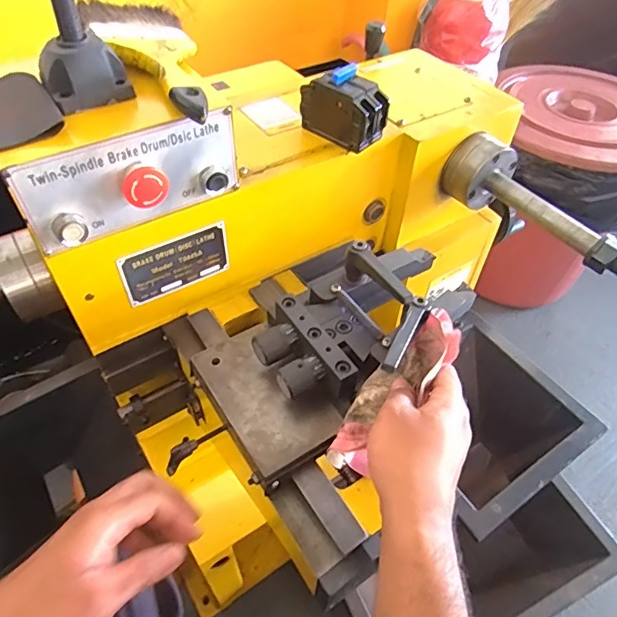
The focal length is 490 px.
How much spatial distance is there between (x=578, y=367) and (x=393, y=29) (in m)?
0.963

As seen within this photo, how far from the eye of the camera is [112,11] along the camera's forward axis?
20.38 inches

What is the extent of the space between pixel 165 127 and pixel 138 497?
0.995 ft

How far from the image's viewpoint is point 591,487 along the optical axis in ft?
3.545

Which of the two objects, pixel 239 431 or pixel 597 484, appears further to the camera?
pixel 597 484

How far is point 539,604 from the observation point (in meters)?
0.829

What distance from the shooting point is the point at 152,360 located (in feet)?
1.848

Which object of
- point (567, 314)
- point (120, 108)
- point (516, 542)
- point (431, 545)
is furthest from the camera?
point (567, 314)

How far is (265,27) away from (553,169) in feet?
2.260

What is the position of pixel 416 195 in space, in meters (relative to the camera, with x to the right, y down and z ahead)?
(0.146, -0.153, 0.659)

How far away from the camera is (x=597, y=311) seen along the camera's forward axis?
1.467 meters

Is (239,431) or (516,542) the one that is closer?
(239,431)

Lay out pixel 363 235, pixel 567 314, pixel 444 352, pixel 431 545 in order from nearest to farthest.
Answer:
pixel 431 545 → pixel 444 352 → pixel 363 235 → pixel 567 314

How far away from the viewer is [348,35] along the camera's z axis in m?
1.113

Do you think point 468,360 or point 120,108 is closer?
point 120,108

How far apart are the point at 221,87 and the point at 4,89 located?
30.2 cm

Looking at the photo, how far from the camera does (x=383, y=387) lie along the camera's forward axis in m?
0.414

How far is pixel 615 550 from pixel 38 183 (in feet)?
3.458

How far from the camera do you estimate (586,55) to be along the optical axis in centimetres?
196.2

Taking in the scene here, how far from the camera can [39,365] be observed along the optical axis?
1.250 metres

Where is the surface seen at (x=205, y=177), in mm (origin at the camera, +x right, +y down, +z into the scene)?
(-101, -127, 476)

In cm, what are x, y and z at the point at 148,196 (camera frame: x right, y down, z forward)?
(-14.1, -9.9, 43.0)

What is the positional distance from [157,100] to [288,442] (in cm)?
34.1
